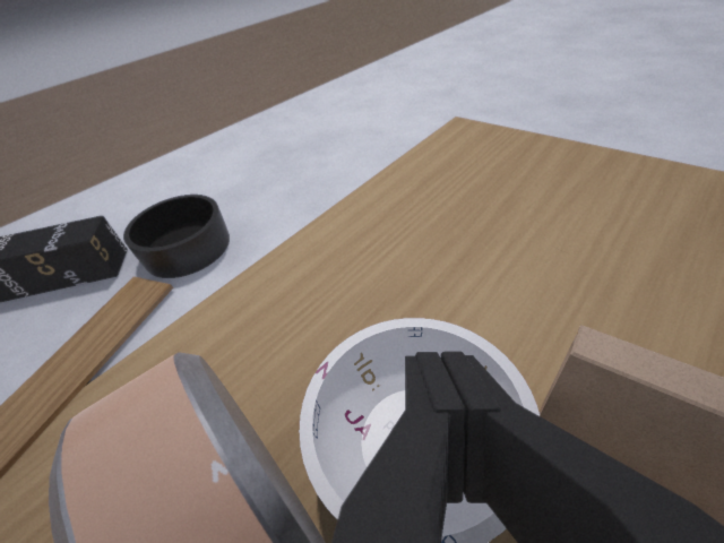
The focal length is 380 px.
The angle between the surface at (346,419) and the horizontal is 48 degrees.
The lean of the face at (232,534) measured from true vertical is 56 degrees.
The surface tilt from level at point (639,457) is 90 degrees.
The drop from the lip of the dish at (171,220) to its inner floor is 2cm.
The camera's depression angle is 44 degrees.
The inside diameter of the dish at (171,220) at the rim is 5cm.
